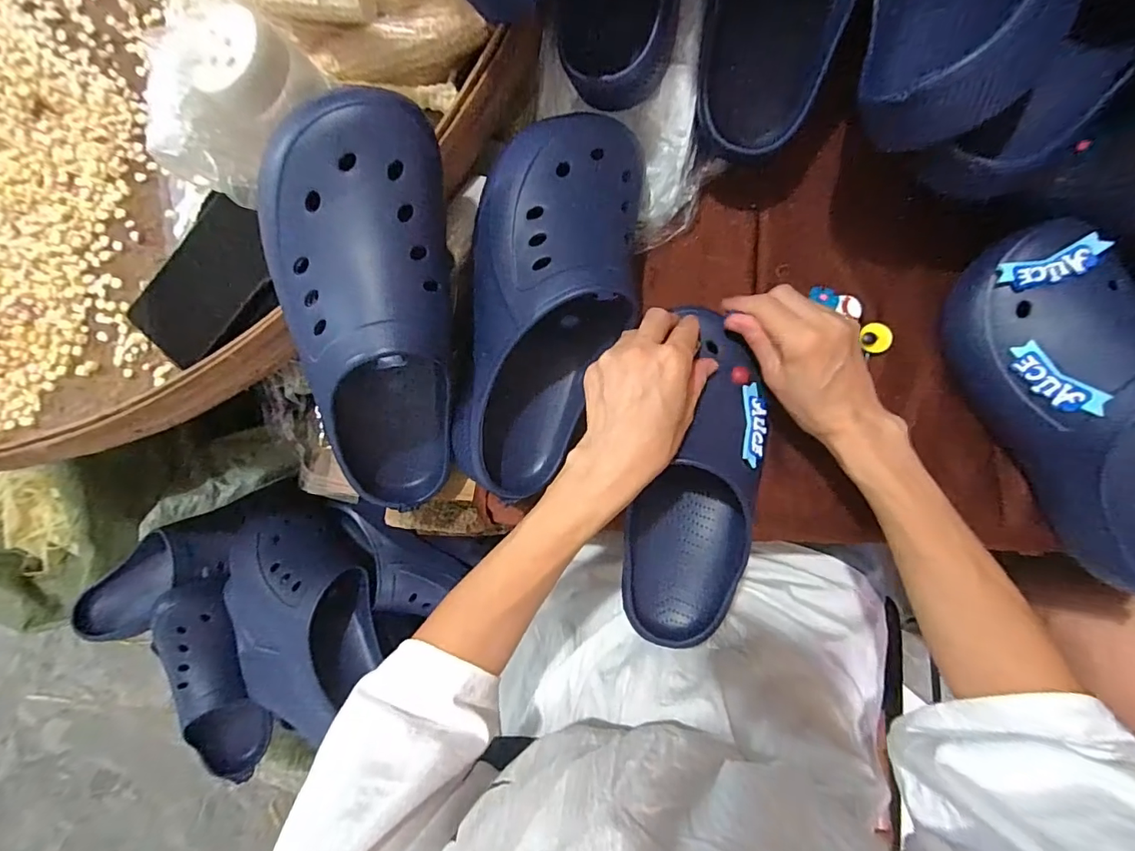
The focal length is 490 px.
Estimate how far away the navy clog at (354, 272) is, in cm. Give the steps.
Endpoints: (343, 88), (383, 508)
True span: about 30.0 cm
Apparent span = sqrt((383 - 343)^2 + (508 - 88)^2) = 422 px
Distance from the camera = focal length * true span / apparent span = 490 * 30.0 / 422 = 34.8 cm
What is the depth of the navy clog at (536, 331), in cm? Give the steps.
Endpoints: (569, 113), (529, 498)
True span: about 29.7 cm
Apparent span = sqrt((569 - 529)^2 + (498 - 113)^2) = 387 px
Distance from the camera = focal length * true span / apparent span = 490 * 29.7 / 387 = 37.6 cm
